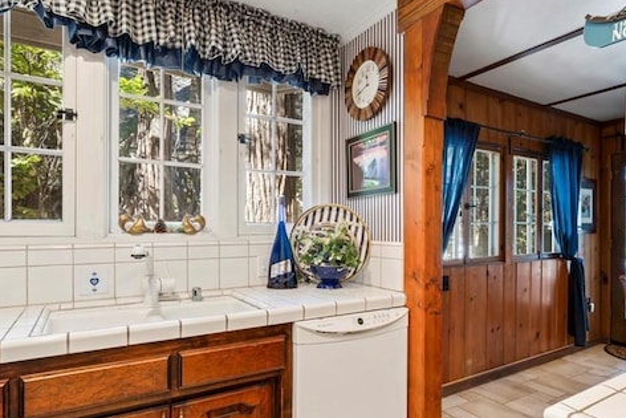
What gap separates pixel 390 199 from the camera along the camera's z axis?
2.07 meters

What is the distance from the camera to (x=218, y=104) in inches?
86.6

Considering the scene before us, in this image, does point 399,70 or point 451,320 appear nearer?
point 399,70

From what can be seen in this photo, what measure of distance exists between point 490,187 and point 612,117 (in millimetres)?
1904

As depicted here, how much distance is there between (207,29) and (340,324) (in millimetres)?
1584

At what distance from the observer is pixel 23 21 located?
6.01ft

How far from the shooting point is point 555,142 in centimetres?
367

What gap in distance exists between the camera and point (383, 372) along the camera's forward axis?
1.77 m

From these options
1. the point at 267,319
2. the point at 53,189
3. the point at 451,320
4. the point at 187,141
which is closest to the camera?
the point at 267,319

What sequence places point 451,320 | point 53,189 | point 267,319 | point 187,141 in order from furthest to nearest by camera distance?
point 451,320 > point 187,141 > point 53,189 > point 267,319

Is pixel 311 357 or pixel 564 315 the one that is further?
pixel 564 315

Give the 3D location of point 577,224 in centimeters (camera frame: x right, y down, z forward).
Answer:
(268, 17, 386)

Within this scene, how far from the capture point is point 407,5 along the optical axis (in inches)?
77.7

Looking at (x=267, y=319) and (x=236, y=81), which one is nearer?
(x=267, y=319)

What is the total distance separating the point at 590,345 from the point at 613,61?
2.98 meters

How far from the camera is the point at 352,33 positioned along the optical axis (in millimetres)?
2386

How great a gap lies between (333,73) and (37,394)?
2.08m

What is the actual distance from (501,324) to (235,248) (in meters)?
2.48

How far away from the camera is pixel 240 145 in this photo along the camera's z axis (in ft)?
7.42

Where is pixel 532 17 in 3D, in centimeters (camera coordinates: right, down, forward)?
(121, -104, 216)

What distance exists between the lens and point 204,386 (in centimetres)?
143

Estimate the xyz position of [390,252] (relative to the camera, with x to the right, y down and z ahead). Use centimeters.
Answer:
(41, 24, 204)

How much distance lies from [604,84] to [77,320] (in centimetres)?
390
